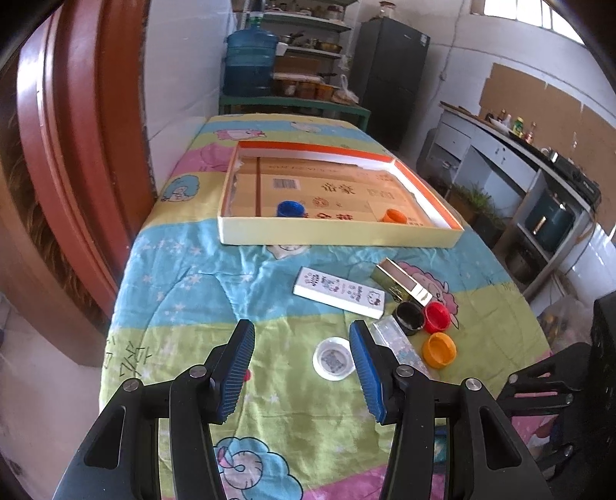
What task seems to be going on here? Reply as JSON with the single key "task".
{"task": "moving small items from the table into the tray"}
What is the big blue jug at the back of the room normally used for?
Holding drinking water
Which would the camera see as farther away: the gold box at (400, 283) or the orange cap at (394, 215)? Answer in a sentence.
Of the two, the gold box at (400, 283) and the orange cap at (394, 215), the farther is the orange cap.
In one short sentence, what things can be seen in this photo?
A cardboard tray, several round caps, a few small boxes and black gripper fingers are seen at a cloth-covered table, with a water jug, shelves and a counter behind.
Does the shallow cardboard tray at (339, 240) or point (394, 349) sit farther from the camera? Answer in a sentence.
Depth comparison of the shallow cardboard tray at (339, 240) and point (394, 349): the farther is the shallow cardboard tray at (339, 240).
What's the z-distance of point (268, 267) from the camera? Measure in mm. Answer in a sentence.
Point (268, 267) appears at a camera distance of 209 mm.
